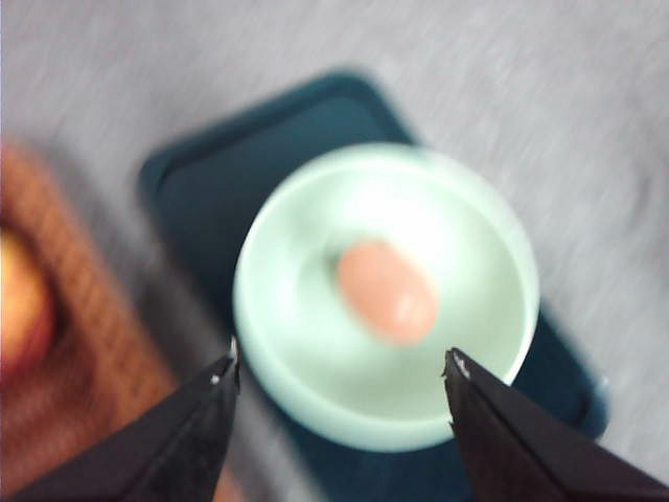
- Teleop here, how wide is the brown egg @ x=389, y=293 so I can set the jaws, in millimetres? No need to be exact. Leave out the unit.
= 42
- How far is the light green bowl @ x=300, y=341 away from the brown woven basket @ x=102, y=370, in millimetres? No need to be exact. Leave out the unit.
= 90
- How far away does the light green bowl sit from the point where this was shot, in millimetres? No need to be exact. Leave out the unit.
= 244
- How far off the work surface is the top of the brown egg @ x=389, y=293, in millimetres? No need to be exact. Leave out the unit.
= 17
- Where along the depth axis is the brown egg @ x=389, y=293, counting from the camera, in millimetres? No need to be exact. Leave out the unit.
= 268
